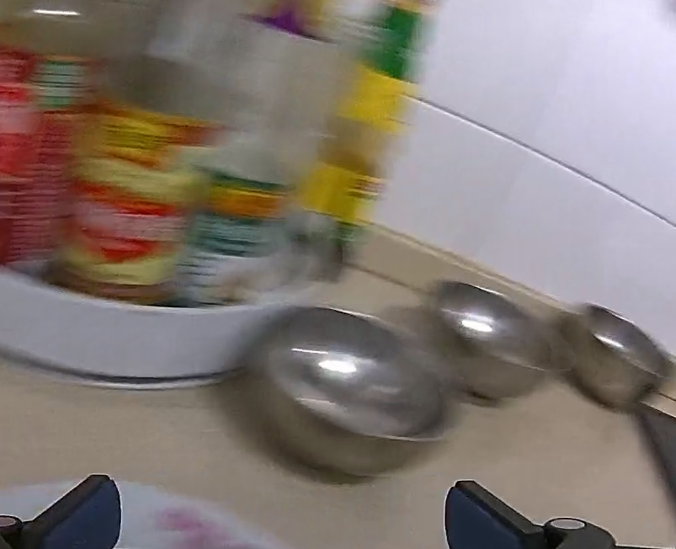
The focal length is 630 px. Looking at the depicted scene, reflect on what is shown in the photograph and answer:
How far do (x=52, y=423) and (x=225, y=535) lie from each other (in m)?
0.11

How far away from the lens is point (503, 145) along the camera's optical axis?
1.793 ft

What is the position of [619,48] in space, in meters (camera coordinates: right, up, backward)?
(0.253, 0.207, -0.502)

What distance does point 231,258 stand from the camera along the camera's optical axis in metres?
0.34

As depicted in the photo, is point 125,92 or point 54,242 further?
point 54,242

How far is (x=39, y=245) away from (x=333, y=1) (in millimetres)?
187

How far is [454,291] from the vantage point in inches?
19.22

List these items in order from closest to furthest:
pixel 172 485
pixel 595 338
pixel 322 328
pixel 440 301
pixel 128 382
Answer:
1. pixel 172 485
2. pixel 128 382
3. pixel 322 328
4. pixel 440 301
5. pixel 595 338

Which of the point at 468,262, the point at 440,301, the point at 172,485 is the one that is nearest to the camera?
the point at 172,485

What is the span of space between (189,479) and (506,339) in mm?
294

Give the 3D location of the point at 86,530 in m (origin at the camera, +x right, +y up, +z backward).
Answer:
(-0.050, -0.051, -0.112)

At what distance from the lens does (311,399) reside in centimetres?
33.4

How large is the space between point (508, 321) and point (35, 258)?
14.14 inches

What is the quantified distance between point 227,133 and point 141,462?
0.547 ft

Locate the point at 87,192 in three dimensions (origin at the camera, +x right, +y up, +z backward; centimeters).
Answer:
(-11.3, 3.9, -26.9)

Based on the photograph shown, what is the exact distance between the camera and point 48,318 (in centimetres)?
27.7

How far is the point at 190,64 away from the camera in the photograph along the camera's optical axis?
10.03 inches

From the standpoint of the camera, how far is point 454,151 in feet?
1.81

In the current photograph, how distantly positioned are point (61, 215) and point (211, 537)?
166mm

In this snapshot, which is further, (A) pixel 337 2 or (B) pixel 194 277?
(B) pixel 194 277

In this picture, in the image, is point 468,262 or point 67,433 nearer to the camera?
point 67,433

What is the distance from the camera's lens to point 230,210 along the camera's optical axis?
323mm

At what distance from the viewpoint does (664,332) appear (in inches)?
23.96
